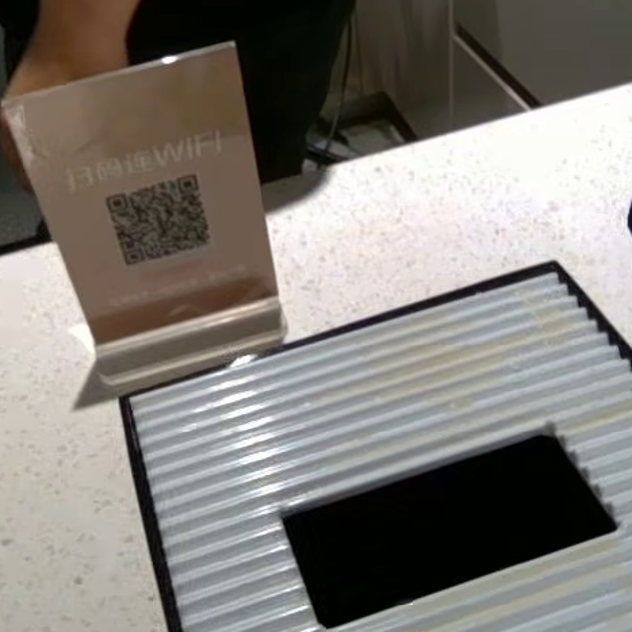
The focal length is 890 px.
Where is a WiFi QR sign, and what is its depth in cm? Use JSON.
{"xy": [159, 214], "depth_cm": 42.3}
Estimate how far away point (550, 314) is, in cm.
24.1
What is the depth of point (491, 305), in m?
0.246
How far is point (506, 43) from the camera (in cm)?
127.9
